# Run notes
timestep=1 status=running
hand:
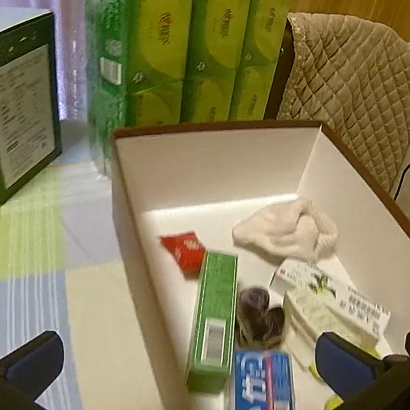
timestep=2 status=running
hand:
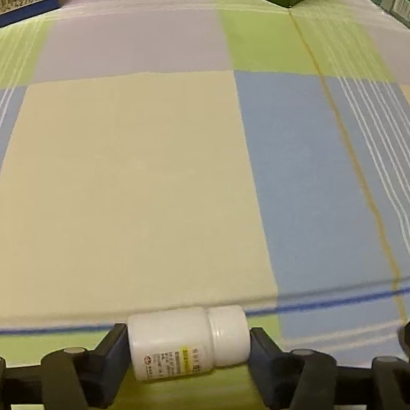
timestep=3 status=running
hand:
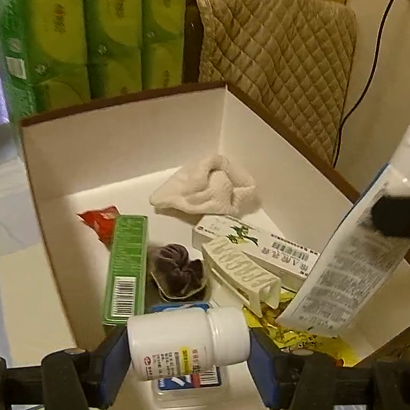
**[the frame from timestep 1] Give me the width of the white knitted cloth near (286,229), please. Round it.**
The breadth of the white knitted cloth near (286,229) is about 6 cm.

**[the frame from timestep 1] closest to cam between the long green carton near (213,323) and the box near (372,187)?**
Comparing how far the long green carton near (213,323) and the box near (372,187) are from the camera, the nearer is the long green carton.

